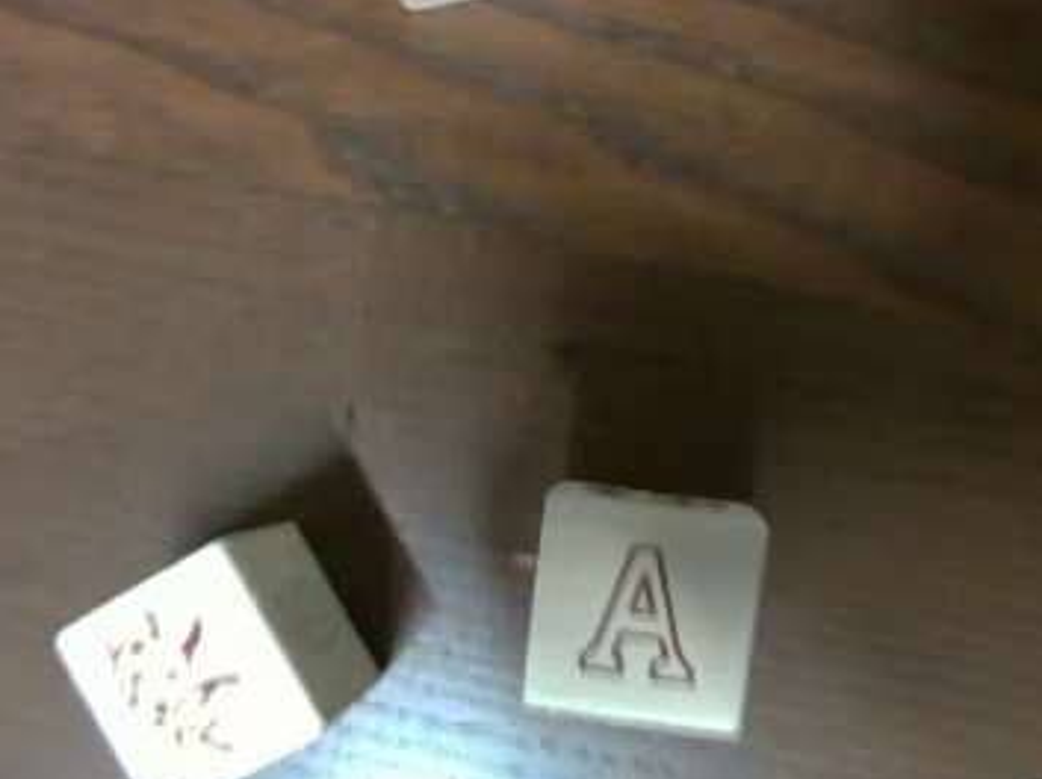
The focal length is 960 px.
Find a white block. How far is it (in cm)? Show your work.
Position in the image: (216, 659)
Edge pixels: (104, 731), (335, 599)
Apparent size = sqrt((335 - 104)^2 + (731 - 599)^2) = 266 px
Actual size: about 3.8 cm
Depth = focal length * actual size / apparent size = 960 * 3.8 / 266 = 13.7 cm
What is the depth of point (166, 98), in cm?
15.8
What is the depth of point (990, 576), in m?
0.154
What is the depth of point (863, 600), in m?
0.156
